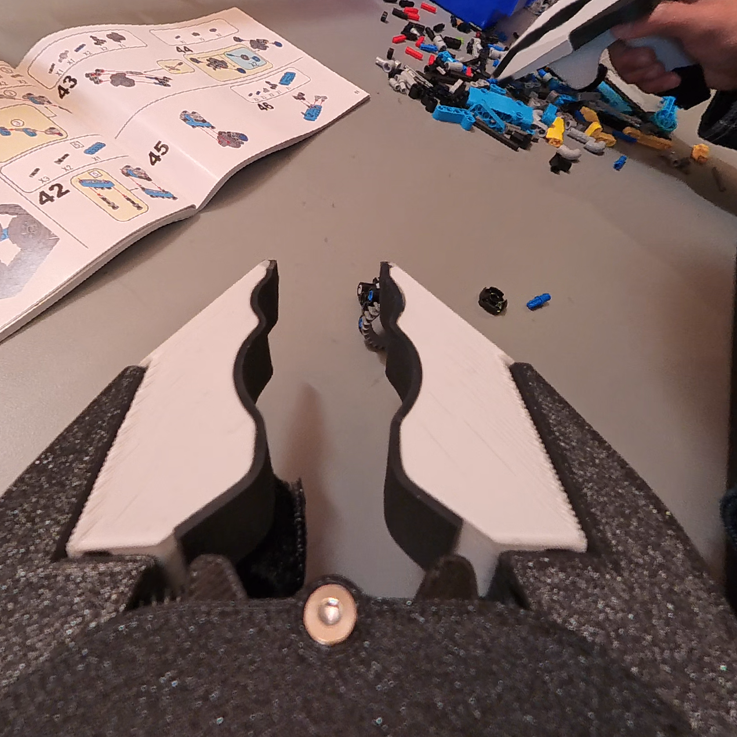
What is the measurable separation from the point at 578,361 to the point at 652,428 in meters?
0.048

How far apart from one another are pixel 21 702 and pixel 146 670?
0.011 m

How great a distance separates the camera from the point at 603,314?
296 millimetres

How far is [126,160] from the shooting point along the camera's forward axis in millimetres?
208

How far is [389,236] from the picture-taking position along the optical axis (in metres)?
0.262

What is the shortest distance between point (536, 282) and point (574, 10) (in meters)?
0.267

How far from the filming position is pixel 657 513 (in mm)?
73

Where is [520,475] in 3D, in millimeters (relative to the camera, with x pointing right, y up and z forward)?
(23, -15, 76)

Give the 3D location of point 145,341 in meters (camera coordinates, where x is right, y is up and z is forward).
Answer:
(-0.091, 0.012, 0.182)

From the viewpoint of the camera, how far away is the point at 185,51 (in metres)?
0.265

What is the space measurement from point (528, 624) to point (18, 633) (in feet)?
0.188

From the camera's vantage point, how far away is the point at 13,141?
0.185 meters

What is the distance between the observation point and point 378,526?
185 mm

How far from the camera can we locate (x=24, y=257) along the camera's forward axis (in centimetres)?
17.1

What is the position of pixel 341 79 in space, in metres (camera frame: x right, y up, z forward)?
(-0.021, 0.216, 0.320)

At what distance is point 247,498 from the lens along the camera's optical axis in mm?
71
